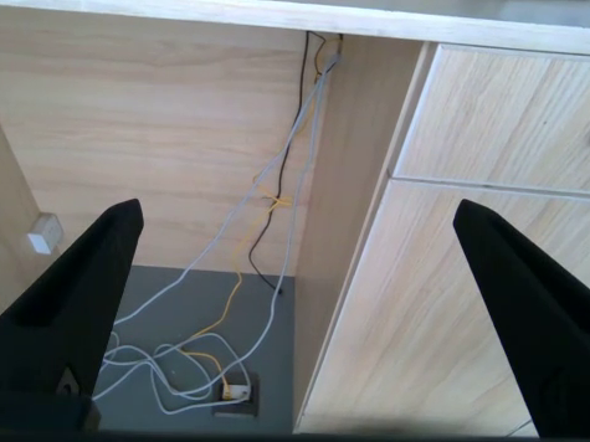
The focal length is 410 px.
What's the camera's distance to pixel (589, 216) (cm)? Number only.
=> 40.0
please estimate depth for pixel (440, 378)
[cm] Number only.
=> 66.8
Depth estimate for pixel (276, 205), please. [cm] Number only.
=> 112.8
